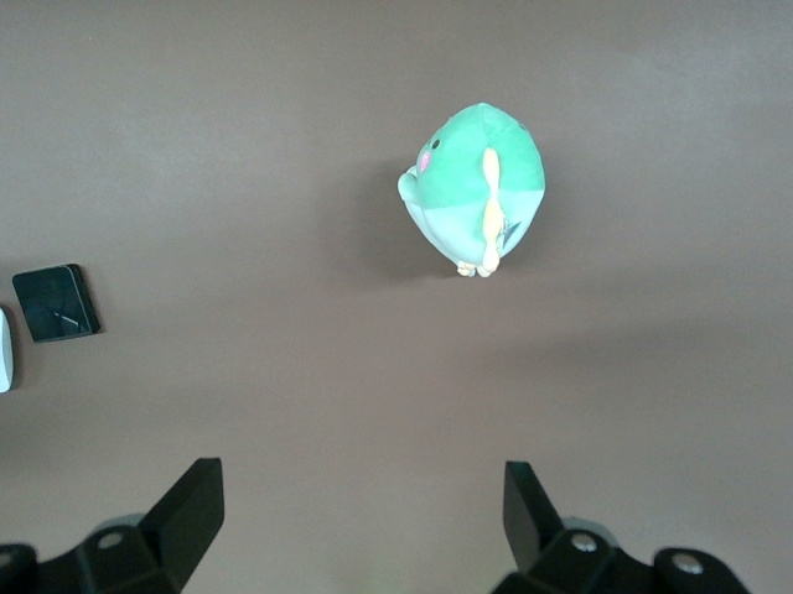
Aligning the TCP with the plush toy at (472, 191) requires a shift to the right.
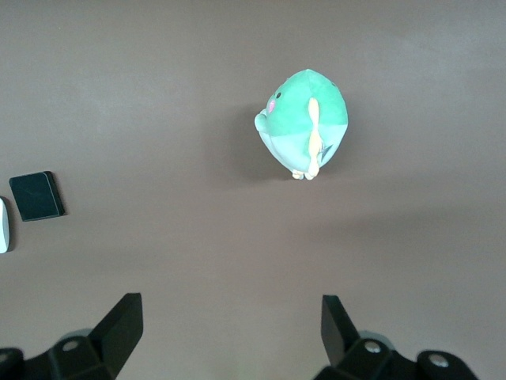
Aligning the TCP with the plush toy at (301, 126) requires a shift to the right.
